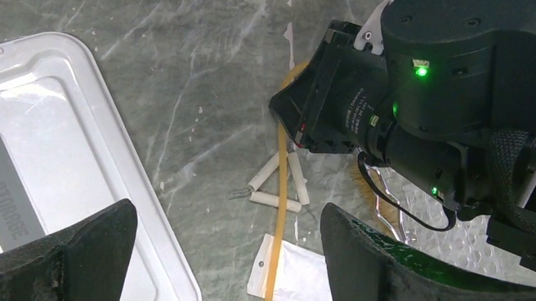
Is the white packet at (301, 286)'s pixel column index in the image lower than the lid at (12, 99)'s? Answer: no
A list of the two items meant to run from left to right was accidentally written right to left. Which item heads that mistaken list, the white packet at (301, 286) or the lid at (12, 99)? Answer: the white packet
